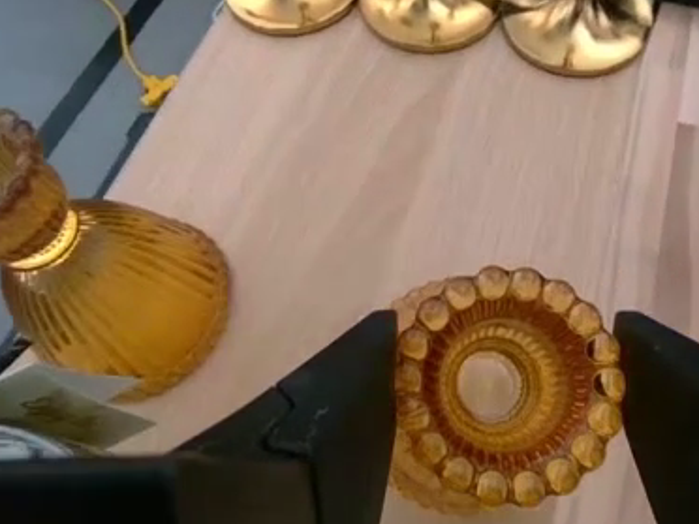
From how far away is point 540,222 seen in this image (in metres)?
0.222

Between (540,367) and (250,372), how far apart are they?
0.136m

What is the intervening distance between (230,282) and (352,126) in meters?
0.081

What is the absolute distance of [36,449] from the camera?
130 mm

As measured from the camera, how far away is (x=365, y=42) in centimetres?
27.5

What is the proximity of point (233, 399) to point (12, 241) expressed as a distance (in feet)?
0.271

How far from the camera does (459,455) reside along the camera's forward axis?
9.7cm

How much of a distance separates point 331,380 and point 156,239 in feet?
0.504

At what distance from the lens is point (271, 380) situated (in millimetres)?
215

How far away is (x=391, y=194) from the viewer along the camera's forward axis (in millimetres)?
239

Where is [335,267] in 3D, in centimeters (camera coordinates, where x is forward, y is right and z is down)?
(22.9, -0.4, 0.2)

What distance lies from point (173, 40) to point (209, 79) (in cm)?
155.6

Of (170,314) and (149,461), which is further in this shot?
(170,314)

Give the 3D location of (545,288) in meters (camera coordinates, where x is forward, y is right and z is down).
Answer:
(0.097, 0.032, 0.004)

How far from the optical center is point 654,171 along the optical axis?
0.382 metres

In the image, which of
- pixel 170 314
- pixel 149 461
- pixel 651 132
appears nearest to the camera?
pixel 149 461

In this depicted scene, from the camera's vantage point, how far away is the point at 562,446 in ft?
0.309

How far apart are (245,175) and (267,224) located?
0.026 m

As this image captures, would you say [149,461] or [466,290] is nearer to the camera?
[149,461]

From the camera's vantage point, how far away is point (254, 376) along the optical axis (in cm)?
21.6

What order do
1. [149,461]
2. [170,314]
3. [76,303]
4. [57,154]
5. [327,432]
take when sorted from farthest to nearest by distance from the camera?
[57,154], [170,314], [76,303], [327,432], [149,461]

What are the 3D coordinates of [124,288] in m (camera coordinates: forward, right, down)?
(0.202, -0.068, 0.008)

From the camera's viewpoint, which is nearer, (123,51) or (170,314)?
(170,314)
